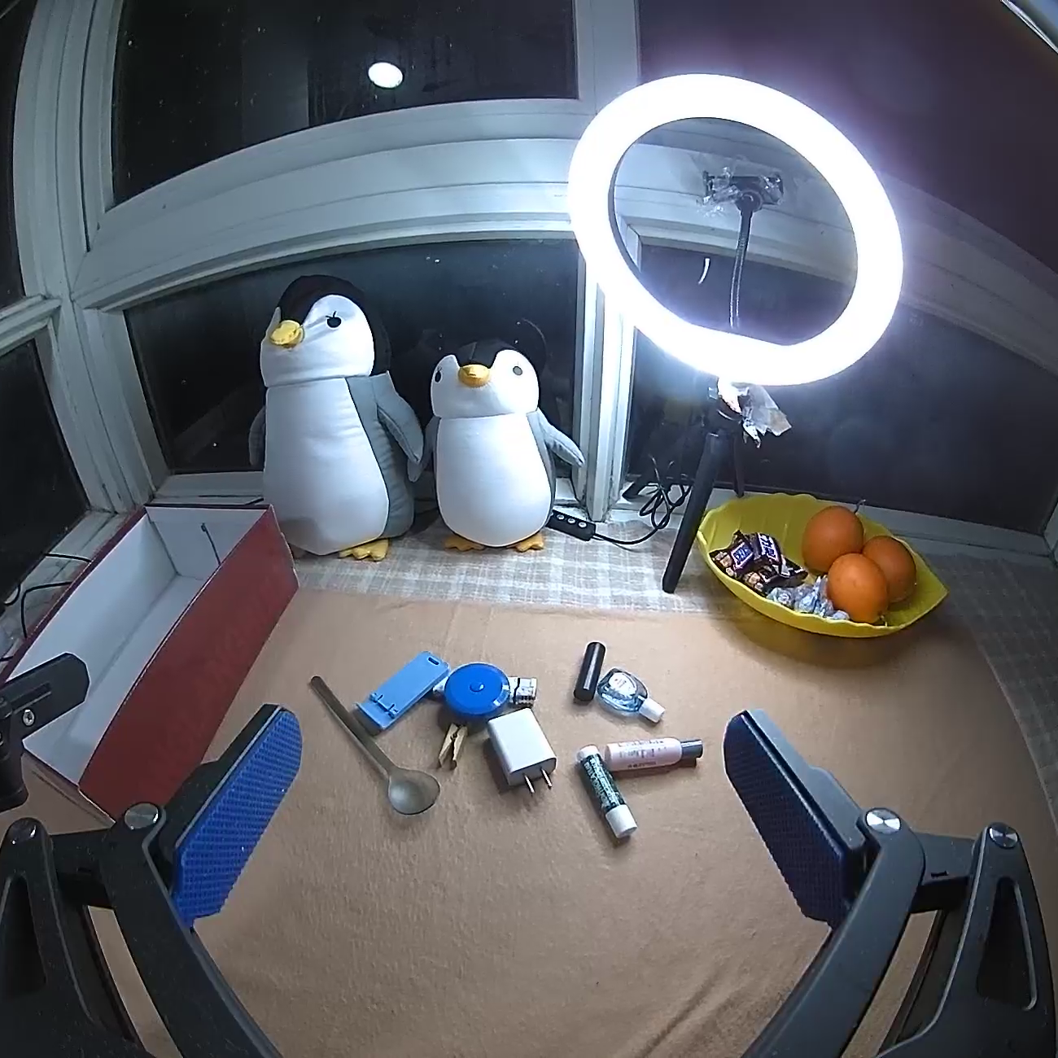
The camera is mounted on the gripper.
Could you check which is nearer to the camera, the blue round tape measure or the metal spoon? the metal spoon
Do you know how wide the blue round tape measure is? (Unit: inches) Looks like 2.0 inches.
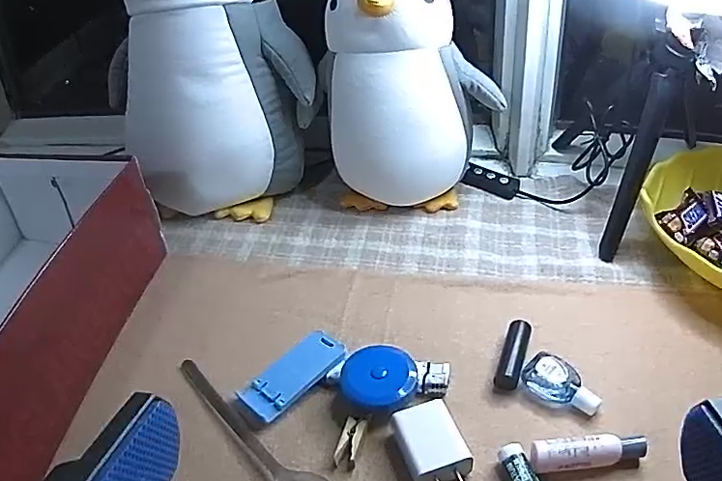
Do you know how wide the white charger plug is? (Unit: inches) Looks like 1.4 inches.
